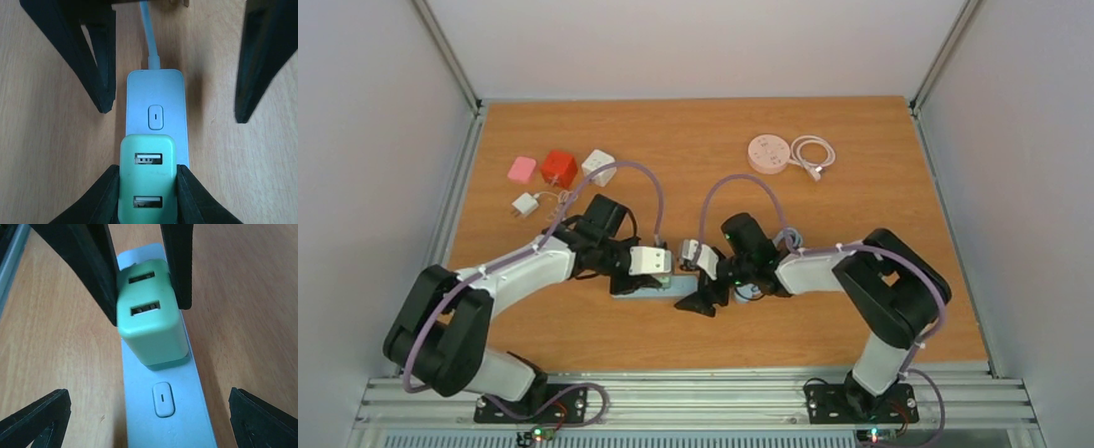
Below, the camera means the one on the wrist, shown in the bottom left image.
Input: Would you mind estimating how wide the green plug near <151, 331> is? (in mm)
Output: To fit around the green plug near <151, 331>, the fingers should spread 25 millimeters.
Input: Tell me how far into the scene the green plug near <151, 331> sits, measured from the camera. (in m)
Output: From the viewpoint of this photo, the green plug near <151, 331> is 0.070 meters away.
